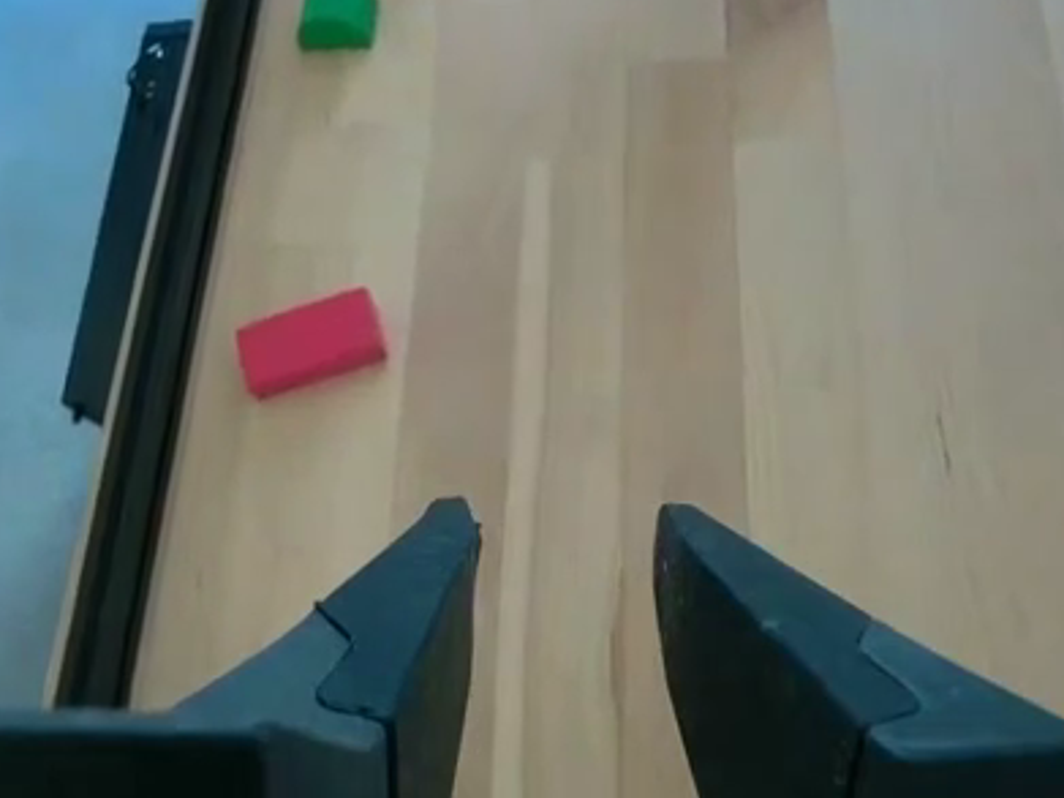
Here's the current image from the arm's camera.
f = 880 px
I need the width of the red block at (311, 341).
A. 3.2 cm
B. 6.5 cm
A
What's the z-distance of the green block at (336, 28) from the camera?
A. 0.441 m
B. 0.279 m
A
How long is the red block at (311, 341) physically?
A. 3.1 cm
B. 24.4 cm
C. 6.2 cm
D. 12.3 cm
C
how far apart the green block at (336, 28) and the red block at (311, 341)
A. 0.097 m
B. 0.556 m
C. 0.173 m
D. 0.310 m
C
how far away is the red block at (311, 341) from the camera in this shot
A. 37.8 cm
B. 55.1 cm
A
